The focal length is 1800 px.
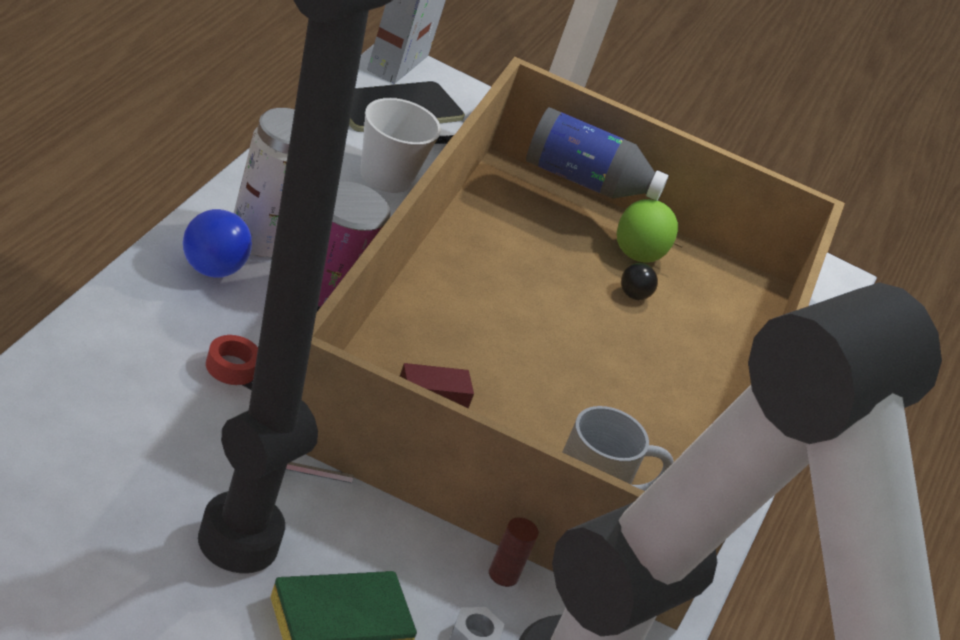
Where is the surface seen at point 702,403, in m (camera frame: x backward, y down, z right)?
(-1.823, 0.085, 0.226)

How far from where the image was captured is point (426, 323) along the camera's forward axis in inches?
70.64

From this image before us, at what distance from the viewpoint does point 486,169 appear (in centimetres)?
203.9

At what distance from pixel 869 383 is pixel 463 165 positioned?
34.22 inches

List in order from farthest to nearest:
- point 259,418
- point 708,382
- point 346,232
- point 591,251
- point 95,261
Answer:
point 95,261, point 591,251, point 708,382, point 346,232, point 259,418

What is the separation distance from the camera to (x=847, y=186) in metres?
3.525

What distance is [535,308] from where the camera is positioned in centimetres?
186.5

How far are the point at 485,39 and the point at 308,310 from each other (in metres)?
2.292

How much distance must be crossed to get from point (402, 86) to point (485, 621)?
818mm

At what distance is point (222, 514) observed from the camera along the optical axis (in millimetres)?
1473

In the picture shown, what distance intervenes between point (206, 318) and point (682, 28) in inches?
91.45

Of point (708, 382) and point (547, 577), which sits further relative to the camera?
point (708, 382)

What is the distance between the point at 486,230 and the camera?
194.7cm

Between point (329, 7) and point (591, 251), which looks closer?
point (329, 7)

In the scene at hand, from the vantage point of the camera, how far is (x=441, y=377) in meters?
1.691

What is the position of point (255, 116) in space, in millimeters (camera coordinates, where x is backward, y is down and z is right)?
(-3124, -353, -390)

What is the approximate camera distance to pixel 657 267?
1986 mm
